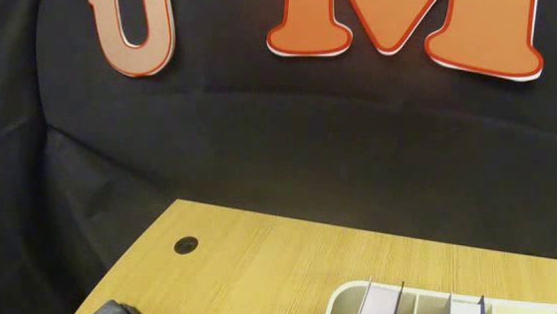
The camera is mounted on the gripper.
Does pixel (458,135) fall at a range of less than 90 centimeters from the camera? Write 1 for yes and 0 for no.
1
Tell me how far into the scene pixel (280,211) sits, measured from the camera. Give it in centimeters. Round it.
69 centimeters
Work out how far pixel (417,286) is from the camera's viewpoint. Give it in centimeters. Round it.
44 centimeters
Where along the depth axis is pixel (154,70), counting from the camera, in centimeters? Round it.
57 centimeters
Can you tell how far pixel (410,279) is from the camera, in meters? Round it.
0.46 meters
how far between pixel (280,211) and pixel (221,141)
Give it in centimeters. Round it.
22 centimeters
